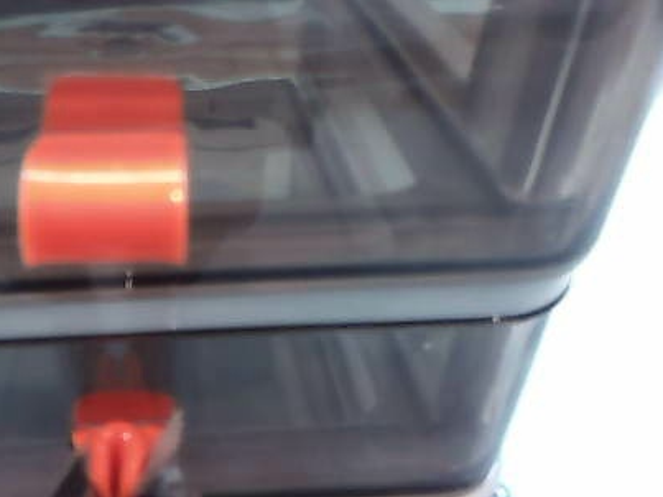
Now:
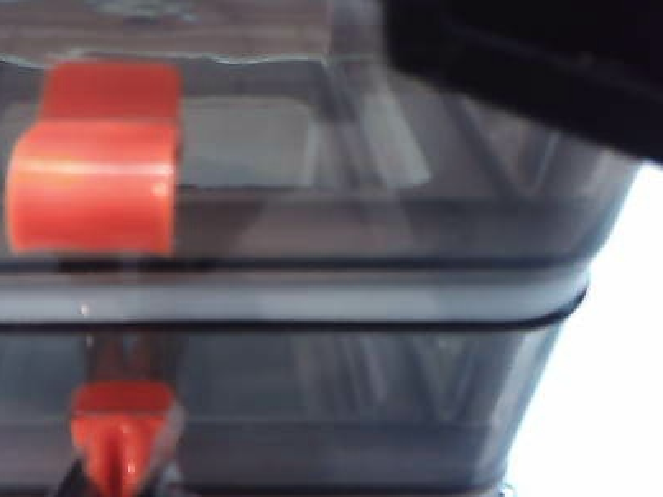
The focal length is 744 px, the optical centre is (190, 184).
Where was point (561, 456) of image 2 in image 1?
out of view
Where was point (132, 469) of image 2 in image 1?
moved
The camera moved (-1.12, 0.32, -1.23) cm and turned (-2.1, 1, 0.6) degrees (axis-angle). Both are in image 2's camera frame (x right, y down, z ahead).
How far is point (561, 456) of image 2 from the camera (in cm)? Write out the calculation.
Match in image 1: out of view, so can't triangulate
Estimated depth ≈ 20.1 cm
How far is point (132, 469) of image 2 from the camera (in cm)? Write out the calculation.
Match in image 1: it moved, so can't triangulate
Estimated depth ≈ 10.2 cm
